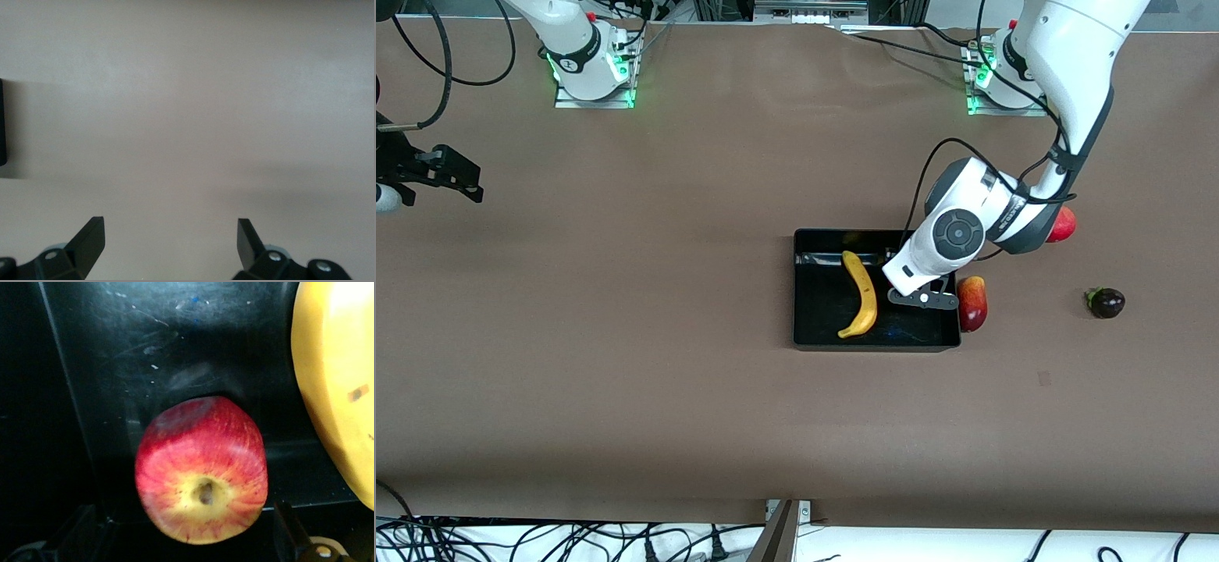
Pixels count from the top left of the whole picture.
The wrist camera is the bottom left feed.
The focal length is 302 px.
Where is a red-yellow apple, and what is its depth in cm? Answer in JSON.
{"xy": [202, 470], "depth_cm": 13.4}
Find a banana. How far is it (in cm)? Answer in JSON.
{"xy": [347, 362], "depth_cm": 14.7}
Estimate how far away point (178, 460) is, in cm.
13.5
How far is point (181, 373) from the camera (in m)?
0.182
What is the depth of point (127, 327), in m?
0.172
